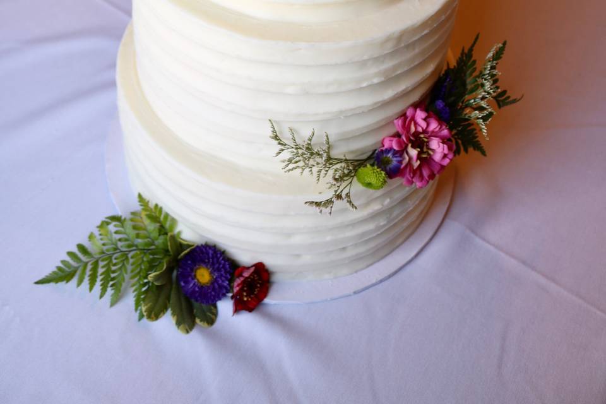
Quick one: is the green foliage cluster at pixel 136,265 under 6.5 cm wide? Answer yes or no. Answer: No
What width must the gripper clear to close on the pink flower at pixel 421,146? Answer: 5.6 cm
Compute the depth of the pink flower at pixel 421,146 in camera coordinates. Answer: 63.7 cm
